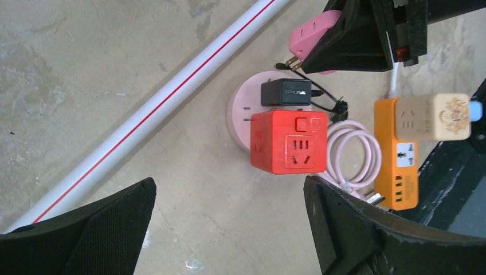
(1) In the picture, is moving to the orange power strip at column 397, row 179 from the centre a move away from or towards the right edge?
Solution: Towards
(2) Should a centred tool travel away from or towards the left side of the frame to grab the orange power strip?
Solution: Away from
